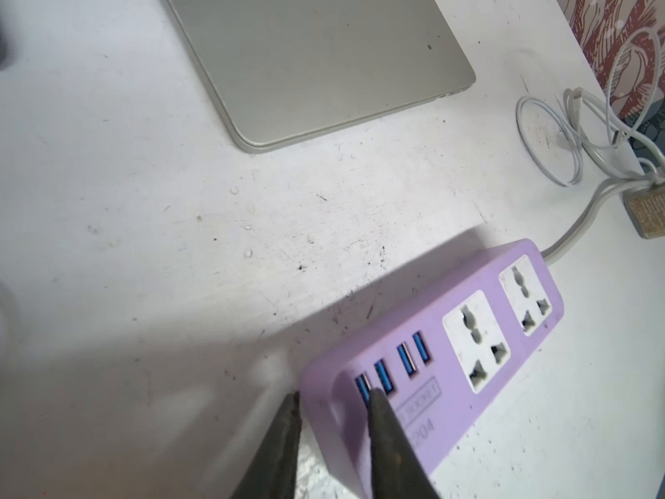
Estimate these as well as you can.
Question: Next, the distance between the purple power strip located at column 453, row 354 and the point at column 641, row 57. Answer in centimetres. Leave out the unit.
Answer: 59.1

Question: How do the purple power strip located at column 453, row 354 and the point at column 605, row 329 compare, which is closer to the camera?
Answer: purple power strip located at column 453, row 354

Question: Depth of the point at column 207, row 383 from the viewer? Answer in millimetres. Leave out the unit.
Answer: 107

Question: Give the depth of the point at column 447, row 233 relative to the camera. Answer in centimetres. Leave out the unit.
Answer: 18.4

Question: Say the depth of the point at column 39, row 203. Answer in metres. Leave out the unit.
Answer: 0.098

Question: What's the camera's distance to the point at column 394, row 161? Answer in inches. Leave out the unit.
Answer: 7.0

